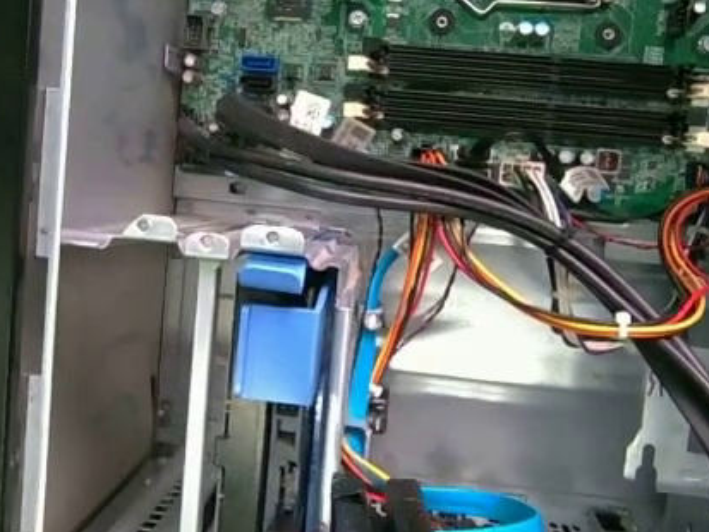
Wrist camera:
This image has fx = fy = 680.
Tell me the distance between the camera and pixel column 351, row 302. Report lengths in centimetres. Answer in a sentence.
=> I'd say 21.9 cm.
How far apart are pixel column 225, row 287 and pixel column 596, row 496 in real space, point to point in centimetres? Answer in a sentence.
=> I get 24.2 cm.
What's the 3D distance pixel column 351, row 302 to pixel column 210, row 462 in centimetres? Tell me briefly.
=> Around 6.4 cm.
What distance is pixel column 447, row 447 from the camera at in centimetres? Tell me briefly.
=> 34.6 cm from the camera.
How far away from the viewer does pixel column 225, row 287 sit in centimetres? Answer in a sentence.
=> Its depth is about 19.3 cm.
